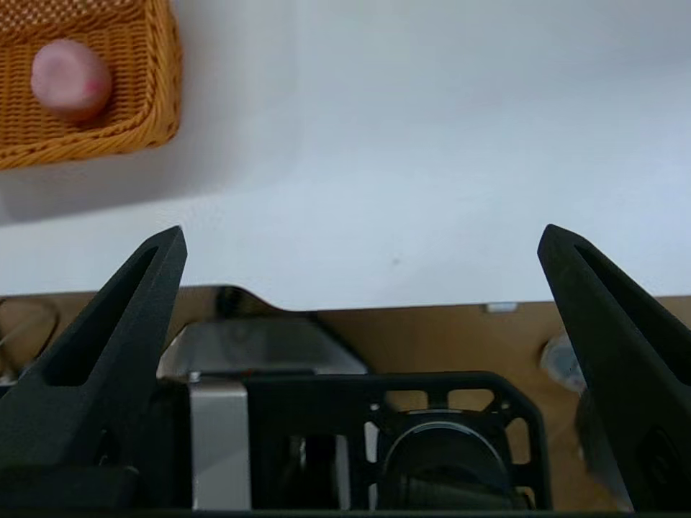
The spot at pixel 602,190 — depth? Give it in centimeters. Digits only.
37.5

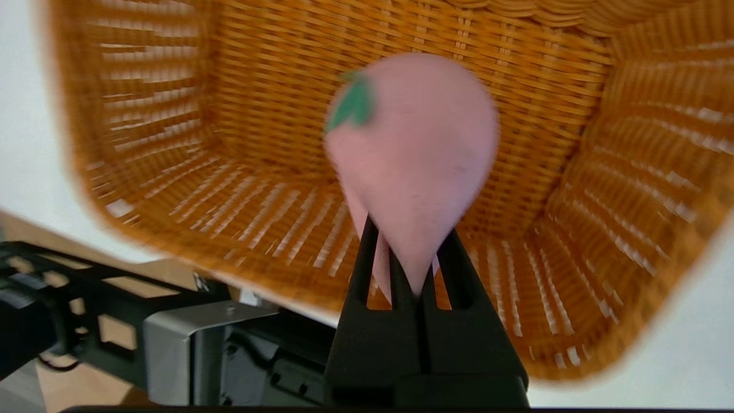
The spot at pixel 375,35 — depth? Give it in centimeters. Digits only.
23.6

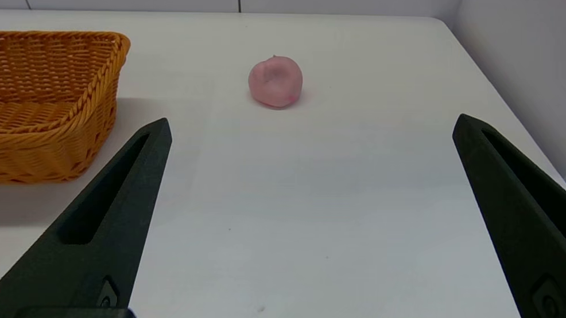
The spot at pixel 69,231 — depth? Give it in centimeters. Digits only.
8.1

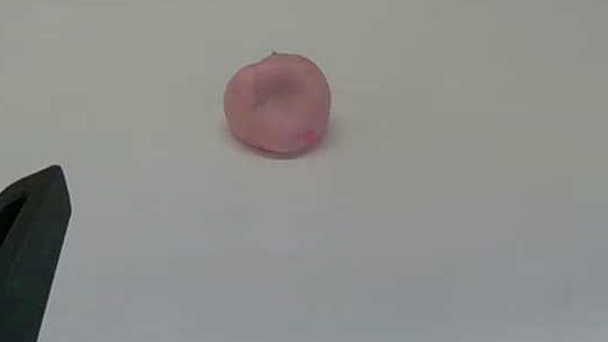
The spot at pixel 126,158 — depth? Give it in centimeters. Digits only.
45.8

